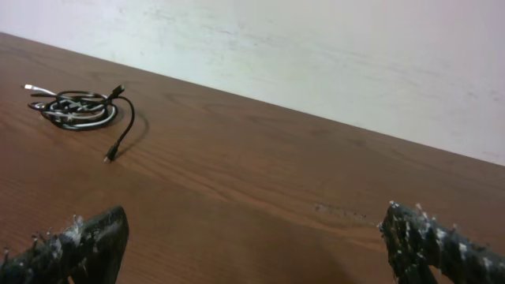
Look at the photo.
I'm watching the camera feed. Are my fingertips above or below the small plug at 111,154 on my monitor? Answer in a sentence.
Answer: In the image, the fingertips are below the small plug at 111,154.
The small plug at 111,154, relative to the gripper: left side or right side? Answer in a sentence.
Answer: Horizontally, the small plug at 111,154 is offset from the gripper to the left.
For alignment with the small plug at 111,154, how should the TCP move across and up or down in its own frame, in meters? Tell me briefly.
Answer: Move the gripper 0.200 meters left and 0.097 meters down.
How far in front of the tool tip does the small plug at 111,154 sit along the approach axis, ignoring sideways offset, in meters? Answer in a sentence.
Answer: Depth-wise, along the approach, the small plug at 111,154 lies in front of the fingers by 0.250 meters.
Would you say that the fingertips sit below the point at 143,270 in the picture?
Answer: No.
